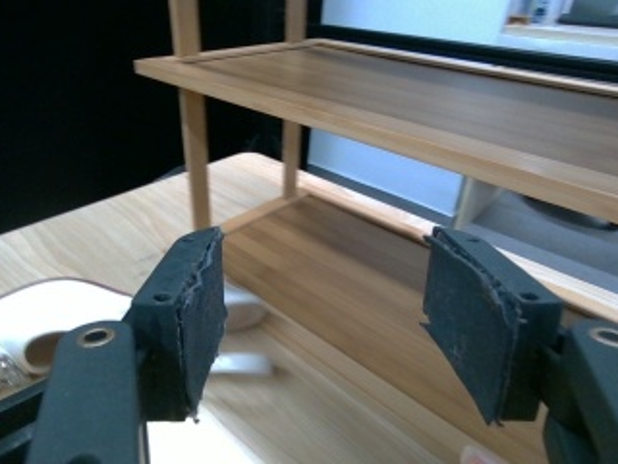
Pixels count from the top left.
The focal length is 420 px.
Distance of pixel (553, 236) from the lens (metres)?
1.56m or so.
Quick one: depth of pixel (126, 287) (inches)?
That's 15in.
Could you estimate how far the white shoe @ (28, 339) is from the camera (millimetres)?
The camera is 248mm from the white shoe @ (28, 339).
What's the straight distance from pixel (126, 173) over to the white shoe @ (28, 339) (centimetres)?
I'd say 80cm.
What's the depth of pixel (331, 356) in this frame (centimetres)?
It's 31cm away.
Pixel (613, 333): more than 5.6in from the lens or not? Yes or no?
No
